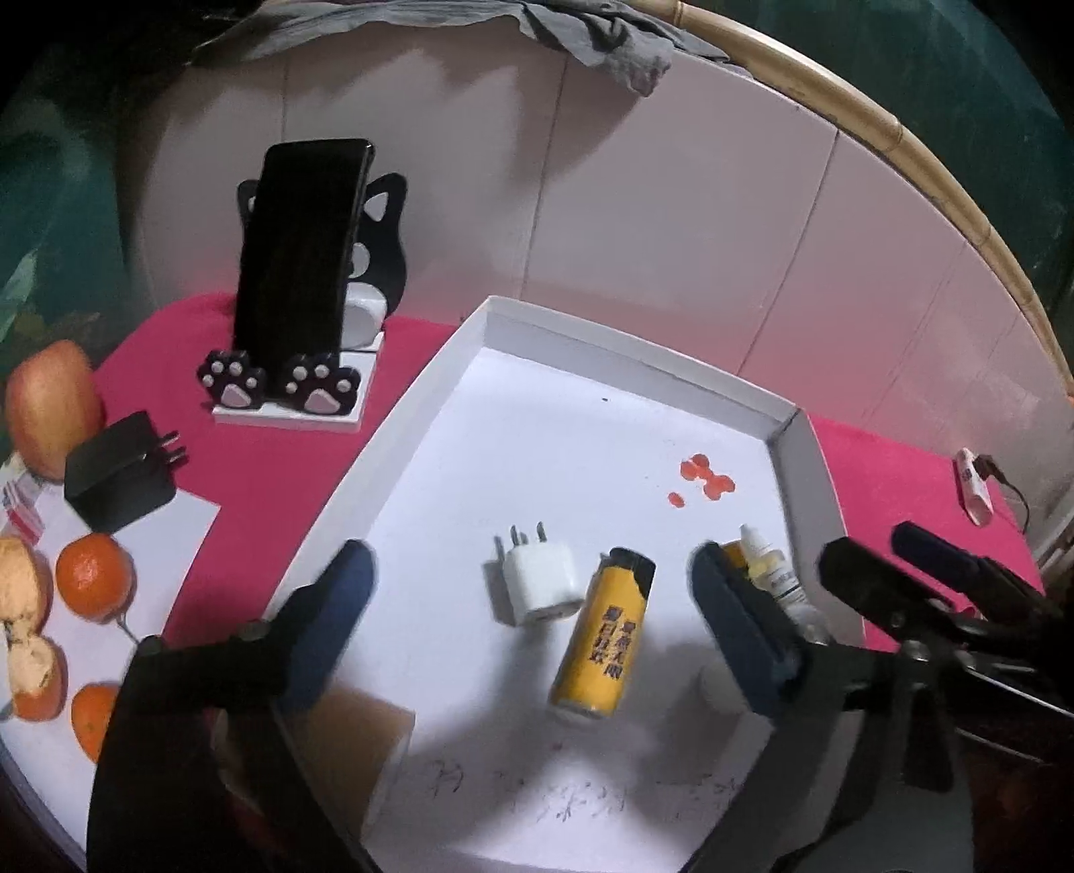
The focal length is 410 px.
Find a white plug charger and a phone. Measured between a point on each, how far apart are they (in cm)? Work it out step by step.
White plug charger: pixel (538, 571), depth ≈ 15.6 cm
Phone: pixel (311, 189), depth ≈ 18.1 cm
Offset in the image plane ≈ 23.4 cm
Depth offset = 18.1 − 15.6 = 2.5 cm
Total distance = √(offset in the image plane² + depth offset²) = √(23.4² + 2.5²) = 23.5 cm
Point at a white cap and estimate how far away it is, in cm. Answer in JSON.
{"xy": [755, 544], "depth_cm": 19.5}
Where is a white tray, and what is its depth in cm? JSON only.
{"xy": [557, 420], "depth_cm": 25.6}
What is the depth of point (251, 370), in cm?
18.3
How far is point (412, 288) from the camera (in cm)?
28.7
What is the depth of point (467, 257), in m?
0.270
